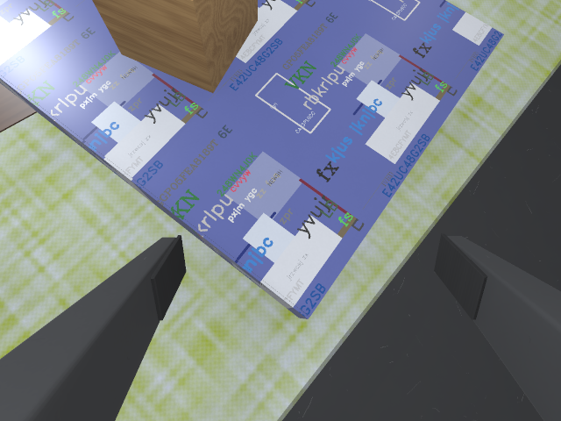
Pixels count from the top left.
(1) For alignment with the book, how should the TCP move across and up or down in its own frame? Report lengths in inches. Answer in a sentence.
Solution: You'd go 0.7 inches to the left and 1.6 inches up.
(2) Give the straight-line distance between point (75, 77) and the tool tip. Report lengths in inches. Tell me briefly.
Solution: Roughly 4.7 inches.
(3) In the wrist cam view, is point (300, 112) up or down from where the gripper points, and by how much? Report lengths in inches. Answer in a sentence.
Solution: That's 1.8 inches up, gripper frame.
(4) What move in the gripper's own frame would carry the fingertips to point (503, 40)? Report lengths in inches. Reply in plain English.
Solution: Should be 4.7 inches to the right, 3.1 inches up and 4.4 inches forward.
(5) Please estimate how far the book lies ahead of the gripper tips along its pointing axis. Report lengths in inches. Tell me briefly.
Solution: Around 1.2 inches forward.
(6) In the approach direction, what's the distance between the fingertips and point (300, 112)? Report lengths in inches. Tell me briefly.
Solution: Roughly 1.4 inches ahead of the tips.
